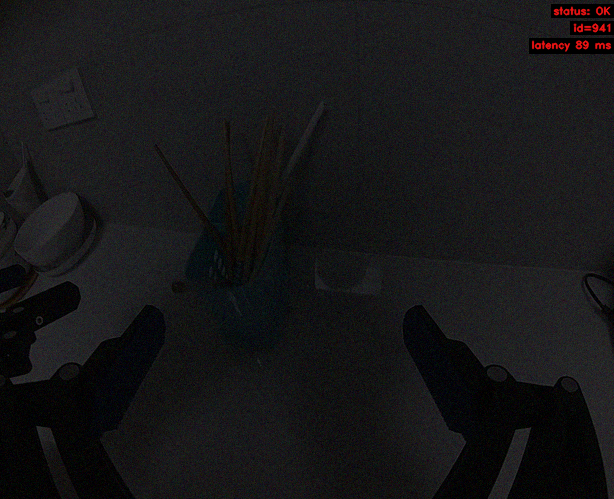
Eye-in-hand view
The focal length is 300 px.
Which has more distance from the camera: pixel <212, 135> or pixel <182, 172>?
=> pixel <182, 172>
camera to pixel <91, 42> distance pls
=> 24.4 centimeters
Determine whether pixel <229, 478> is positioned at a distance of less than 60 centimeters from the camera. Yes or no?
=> yes
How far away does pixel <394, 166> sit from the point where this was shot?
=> 32.3 centimeters
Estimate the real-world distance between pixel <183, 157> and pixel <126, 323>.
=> 25.6 centimeters
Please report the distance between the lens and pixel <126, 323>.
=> 37.4 centimeters
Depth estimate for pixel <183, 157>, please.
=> 37.1 centimeters
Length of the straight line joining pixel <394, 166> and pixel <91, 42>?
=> 42.7 centimeters
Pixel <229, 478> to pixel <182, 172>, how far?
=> 39.7 centimeters
